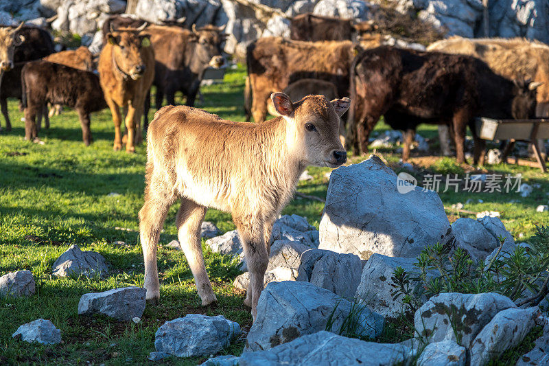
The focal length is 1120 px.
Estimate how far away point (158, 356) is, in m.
8.117
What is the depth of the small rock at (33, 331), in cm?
844.5
